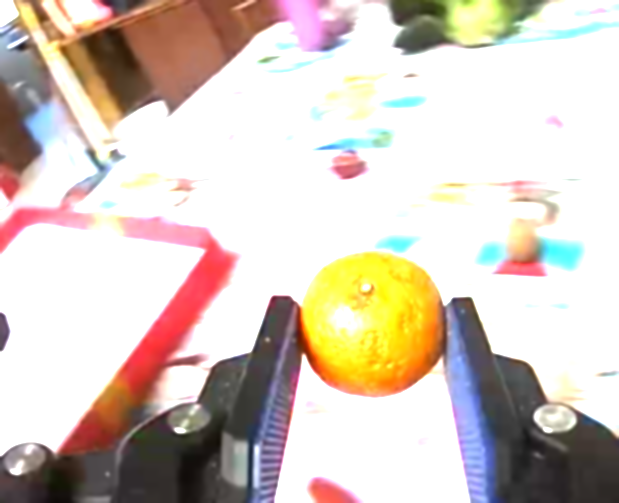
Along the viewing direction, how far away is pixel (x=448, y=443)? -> 20.4 cm
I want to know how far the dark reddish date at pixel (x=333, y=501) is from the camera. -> 20.5 cm
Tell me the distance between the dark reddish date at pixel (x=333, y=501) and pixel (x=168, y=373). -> 13.0 cm
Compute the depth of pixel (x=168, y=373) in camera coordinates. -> 29.9 cm
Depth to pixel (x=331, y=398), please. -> 24.4 cm
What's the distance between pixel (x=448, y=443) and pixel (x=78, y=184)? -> 251.3 cm
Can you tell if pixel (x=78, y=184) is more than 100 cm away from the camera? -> yes
